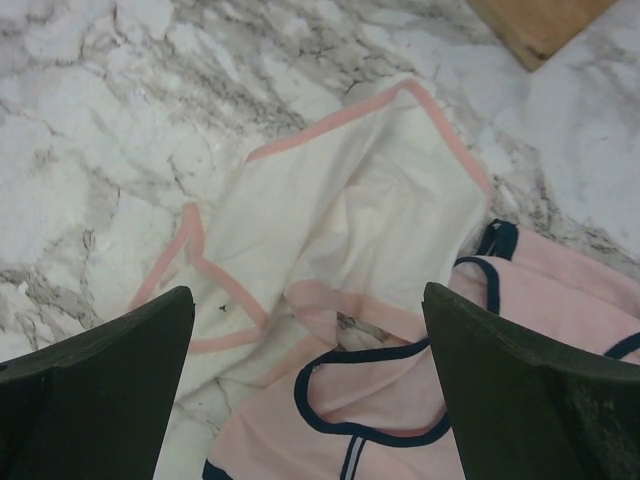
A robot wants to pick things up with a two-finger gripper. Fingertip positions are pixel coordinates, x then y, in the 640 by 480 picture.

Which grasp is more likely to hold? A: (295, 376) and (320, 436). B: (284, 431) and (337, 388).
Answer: B

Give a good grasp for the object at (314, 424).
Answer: [[286, 424], [332, 394]]

